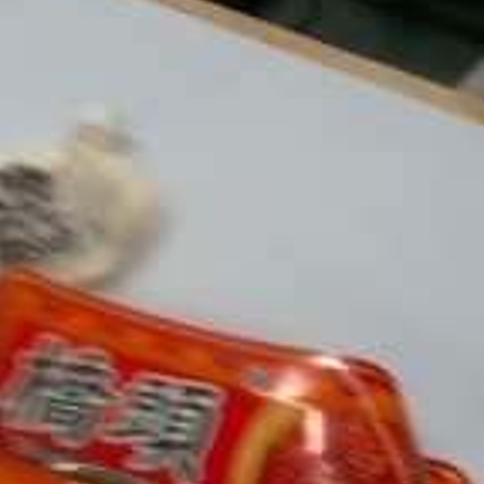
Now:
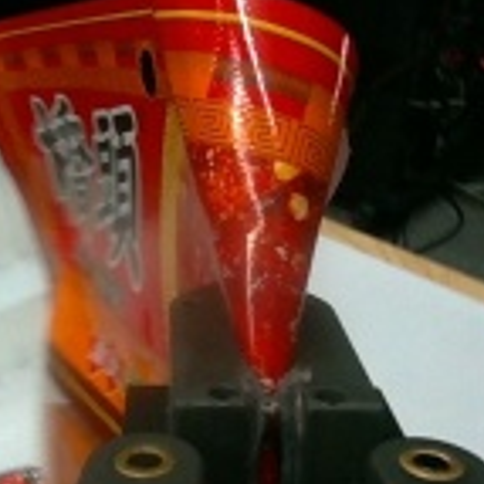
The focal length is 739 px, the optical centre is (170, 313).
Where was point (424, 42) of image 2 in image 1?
out of view
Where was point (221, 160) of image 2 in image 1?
moved
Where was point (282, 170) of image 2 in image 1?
moved
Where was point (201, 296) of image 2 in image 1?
moved
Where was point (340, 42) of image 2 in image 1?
moved
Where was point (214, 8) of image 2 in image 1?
moved
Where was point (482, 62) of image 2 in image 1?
out of view
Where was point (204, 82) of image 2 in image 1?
moved
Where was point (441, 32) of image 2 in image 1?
out of view
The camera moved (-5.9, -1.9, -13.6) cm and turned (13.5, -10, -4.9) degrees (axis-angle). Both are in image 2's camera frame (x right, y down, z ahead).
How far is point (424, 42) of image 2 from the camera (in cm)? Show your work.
In image 1: out of view, so can't triangulate
Depth by eye ≈ 166.1 cm
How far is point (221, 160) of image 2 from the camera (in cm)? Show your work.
In image 1: it moved, so can't triangulate
Depth by eye ≈ 9.4 cm
